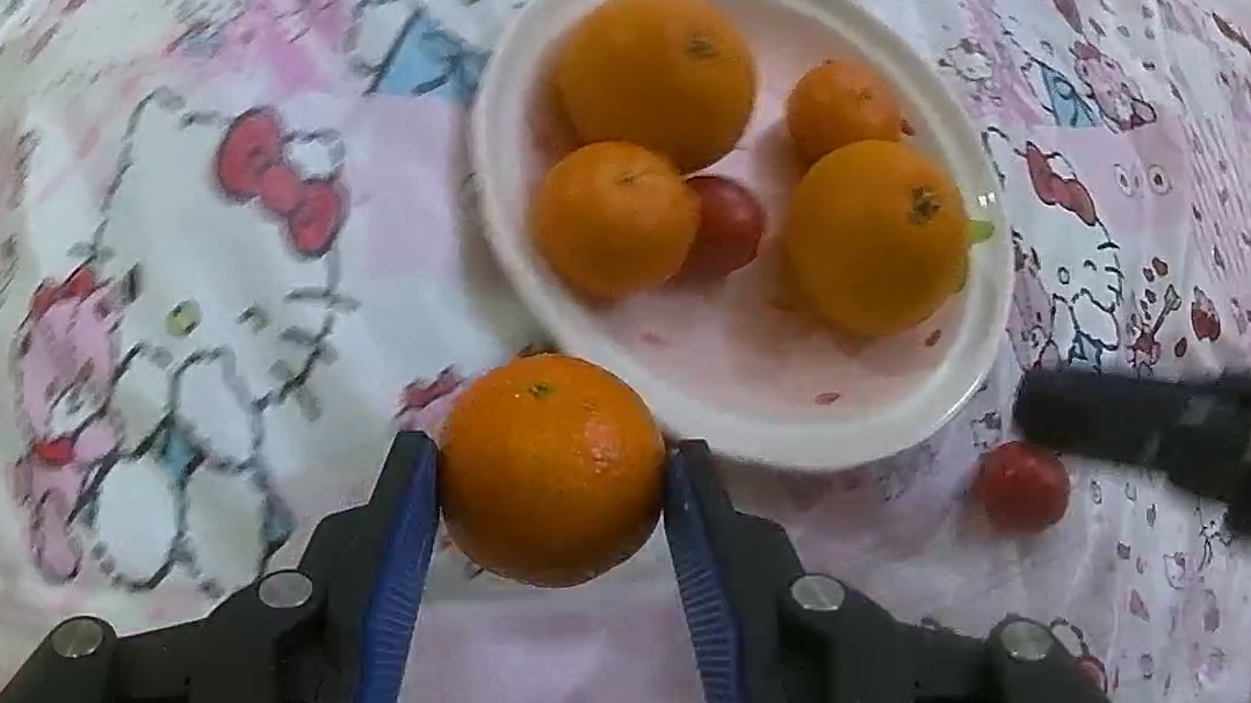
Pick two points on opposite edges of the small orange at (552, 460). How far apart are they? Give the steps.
Actual size ≈ 4.1 cm
Opposite edges: (552, 354), (552, 586)
Apparent size = 586 - 354 = 232 px
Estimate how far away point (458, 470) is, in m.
0.116
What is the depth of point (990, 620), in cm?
19.2
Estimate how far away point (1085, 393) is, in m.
0.134
